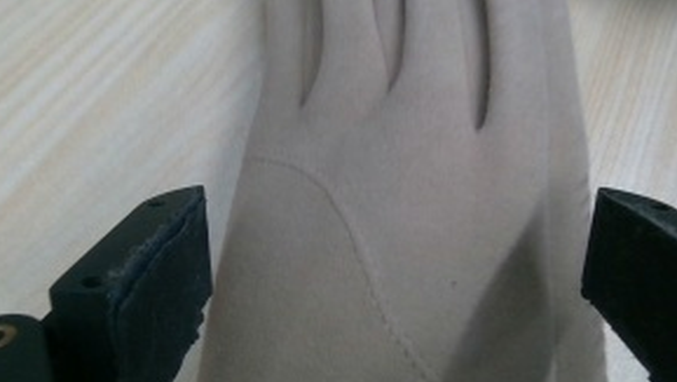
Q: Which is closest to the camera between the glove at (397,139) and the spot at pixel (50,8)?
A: the glove at (397,139)
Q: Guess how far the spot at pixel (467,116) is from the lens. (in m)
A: 0.142 meters
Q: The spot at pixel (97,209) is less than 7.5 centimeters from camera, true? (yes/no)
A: no
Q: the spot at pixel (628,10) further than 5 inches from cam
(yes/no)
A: yes
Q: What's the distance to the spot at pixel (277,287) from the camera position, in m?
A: 0.113 meters
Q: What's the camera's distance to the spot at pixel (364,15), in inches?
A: 6.2 inches
